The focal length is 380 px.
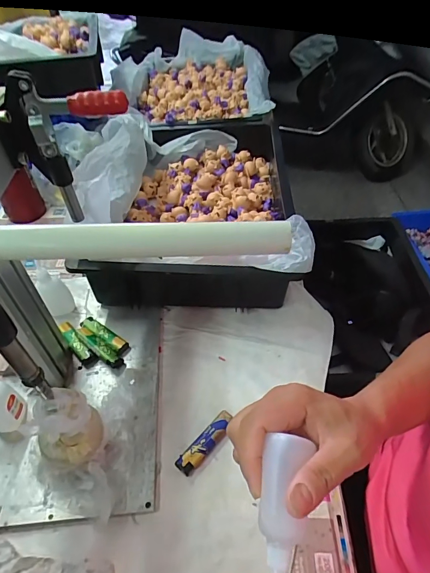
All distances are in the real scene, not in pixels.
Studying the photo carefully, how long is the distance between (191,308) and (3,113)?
1.057ft

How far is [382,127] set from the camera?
1.84 m

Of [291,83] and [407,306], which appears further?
[291,83]

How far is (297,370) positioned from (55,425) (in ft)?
0.95

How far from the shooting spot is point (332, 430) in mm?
262

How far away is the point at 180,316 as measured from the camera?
0.55 meters

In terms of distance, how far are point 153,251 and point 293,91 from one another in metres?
2.19

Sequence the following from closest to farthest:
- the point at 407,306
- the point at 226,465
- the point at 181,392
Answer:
the point at 226,465 → the point at 181,392 → the point at 407,306

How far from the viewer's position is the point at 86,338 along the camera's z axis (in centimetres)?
50.9

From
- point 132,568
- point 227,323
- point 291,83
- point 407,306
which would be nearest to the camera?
point 132,568

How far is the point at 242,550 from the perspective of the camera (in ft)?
1.17

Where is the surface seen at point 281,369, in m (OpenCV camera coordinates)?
(0.086, 0.106, 0.491)

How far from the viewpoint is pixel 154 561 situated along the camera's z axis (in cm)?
35.3

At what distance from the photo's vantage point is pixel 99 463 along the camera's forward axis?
395 millimetres

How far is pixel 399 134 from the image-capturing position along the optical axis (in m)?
1.87

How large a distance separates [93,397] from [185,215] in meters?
0.35

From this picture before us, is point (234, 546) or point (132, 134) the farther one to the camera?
point (132, 134)

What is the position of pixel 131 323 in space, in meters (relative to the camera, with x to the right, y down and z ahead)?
(-0.119, 0.053, 0.542)

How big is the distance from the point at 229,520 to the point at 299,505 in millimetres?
180

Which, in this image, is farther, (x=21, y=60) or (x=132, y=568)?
(x=21, y=60)

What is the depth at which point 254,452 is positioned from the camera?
249mm

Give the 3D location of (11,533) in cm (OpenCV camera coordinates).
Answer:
(-19.8, 24.1, 37.3)

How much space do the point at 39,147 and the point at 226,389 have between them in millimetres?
344
